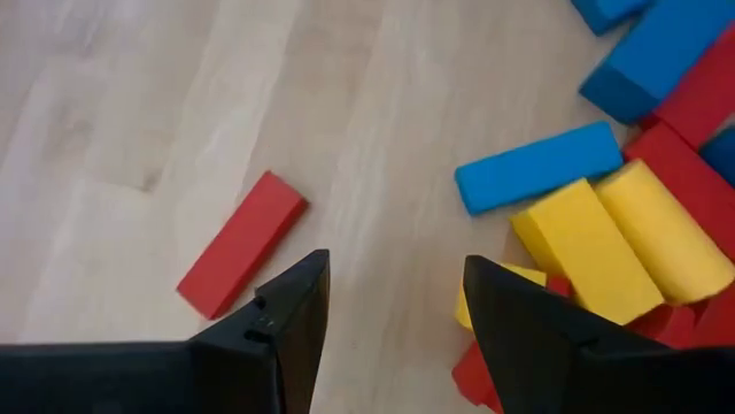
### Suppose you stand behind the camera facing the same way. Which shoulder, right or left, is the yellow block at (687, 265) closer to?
right

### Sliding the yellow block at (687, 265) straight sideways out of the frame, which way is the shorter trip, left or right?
right

